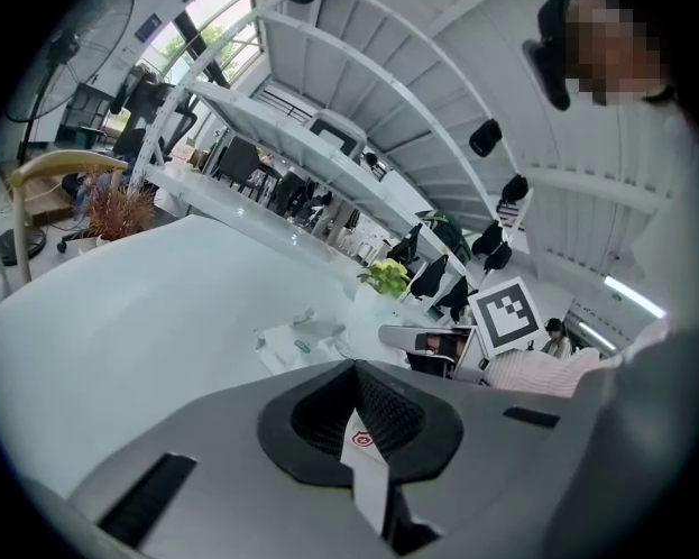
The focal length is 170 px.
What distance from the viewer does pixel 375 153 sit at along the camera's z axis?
104.6 centimetres

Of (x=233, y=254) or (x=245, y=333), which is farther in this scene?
(x=233, y=254)

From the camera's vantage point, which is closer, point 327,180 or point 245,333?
point 245,333

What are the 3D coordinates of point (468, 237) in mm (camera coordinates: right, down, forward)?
(1052, -373, 1299)

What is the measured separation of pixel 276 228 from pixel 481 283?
4.451 ft

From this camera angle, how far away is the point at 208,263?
221 mm

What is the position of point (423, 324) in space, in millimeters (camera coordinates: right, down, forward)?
(487, 299, 1042)

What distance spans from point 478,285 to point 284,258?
1.250 meters

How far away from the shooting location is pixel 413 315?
0.986m

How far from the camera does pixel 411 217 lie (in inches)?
26.99

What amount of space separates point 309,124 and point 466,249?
1276mm

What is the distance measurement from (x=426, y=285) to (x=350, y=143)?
0.771 metres

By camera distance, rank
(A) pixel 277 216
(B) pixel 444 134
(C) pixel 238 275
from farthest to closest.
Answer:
(A) pixel 277 216 > (B) pixel 444 134 > (C) pixel 238 275

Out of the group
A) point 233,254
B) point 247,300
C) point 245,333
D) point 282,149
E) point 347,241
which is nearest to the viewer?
point 245,333

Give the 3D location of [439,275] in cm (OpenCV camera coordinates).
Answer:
(44.5, -2.0, 78.3)

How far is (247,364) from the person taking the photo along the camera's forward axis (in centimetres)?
13.7

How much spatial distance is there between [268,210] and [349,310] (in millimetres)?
957

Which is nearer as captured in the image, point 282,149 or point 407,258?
point 407,258

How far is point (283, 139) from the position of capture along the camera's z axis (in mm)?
616

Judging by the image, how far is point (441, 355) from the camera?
0.541ft

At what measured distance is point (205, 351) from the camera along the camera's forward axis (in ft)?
0.387

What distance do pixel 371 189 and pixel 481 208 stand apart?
81.4cm

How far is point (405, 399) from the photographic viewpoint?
6.2cm
